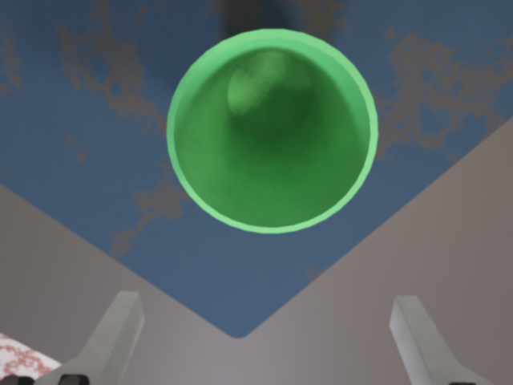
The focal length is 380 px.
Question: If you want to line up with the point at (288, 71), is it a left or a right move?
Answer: right

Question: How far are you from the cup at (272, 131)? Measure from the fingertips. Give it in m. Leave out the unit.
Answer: 0.160

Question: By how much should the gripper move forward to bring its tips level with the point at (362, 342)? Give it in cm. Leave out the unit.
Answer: 16.2

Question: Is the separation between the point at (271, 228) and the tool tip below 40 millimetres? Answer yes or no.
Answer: no

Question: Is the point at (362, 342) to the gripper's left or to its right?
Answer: right

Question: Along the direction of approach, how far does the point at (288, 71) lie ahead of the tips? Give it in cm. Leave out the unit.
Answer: 16.0

